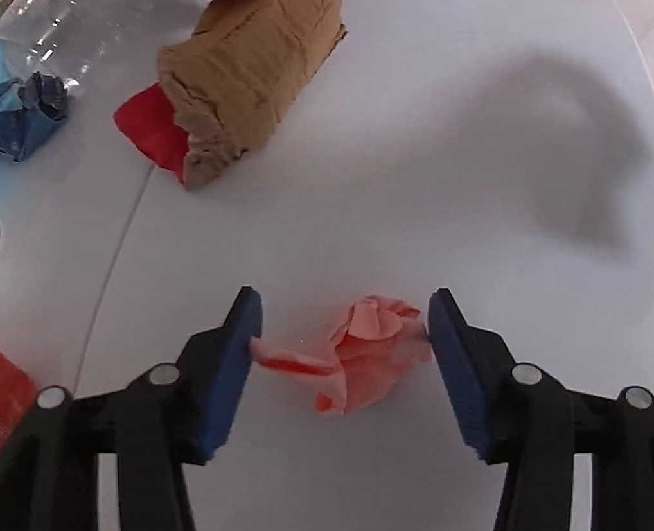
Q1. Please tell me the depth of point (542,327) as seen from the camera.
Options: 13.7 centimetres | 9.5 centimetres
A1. 13.7 centimetres

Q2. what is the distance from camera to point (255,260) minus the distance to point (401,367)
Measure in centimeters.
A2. 2.5 centimetres.

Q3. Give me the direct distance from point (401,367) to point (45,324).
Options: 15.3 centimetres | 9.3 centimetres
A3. 15.3 centimetres

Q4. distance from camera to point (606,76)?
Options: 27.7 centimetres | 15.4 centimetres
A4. 15.4 centimetres

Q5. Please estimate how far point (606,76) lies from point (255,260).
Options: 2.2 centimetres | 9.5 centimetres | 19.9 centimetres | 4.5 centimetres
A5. 19.9 centimetres

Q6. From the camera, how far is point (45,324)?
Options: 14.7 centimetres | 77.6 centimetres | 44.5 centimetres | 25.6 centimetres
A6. 14.7 centimetres

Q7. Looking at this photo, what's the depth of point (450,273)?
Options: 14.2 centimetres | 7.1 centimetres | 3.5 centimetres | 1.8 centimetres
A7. 14.2 centimetres

